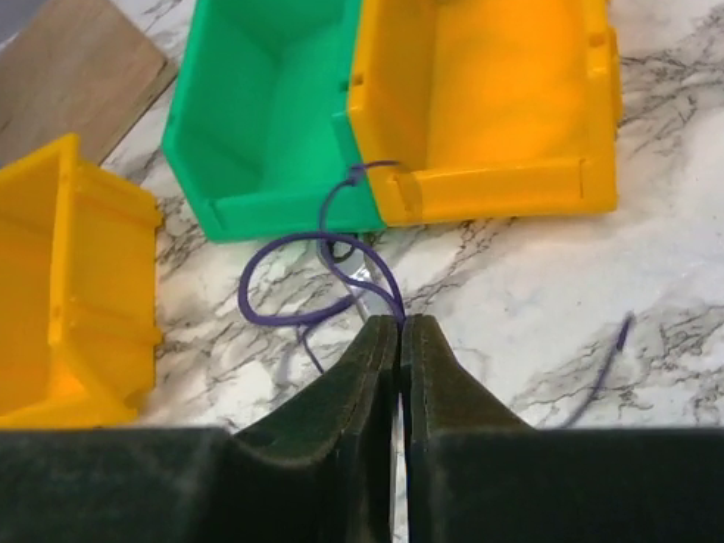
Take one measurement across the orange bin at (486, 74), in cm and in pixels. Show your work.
Actual size ≈ 12.4 cm
Edges: (355, 61), (617, 61)
Size in the image = 617 - 355 = 262 px
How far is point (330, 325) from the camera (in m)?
0.34
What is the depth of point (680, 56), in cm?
30.9
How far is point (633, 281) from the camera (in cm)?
28.1
